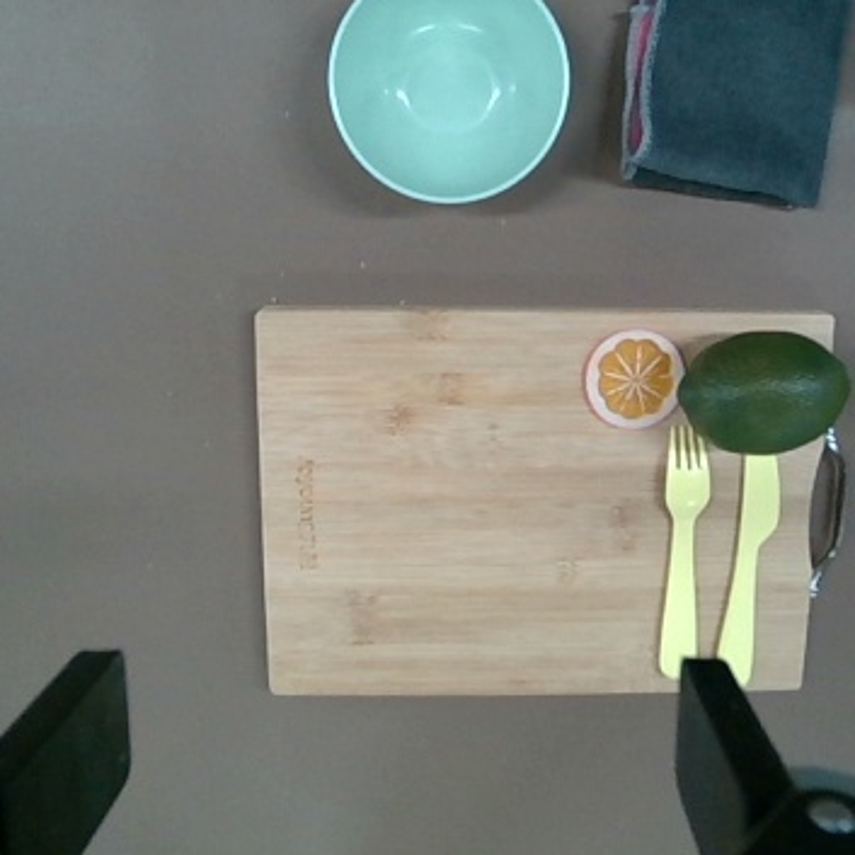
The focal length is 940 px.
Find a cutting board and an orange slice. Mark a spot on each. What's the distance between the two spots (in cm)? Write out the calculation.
Cutting board: pixel (463, 529), depth ≈ 55.5 cm
Orange slice: pixel (630, 369), depth ≈ 53.5 cm
Difference across the image ≈ 13.5 cm
Depth difference = 55.5 - 53.5 = 2.0 cm
Straight-line distance = √(difference across the image² + depth difference²) = √(13.5² + 2.0²) = 13.6 cm
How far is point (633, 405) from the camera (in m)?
0.539
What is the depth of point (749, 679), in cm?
57.7
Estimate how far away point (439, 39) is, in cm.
50.1
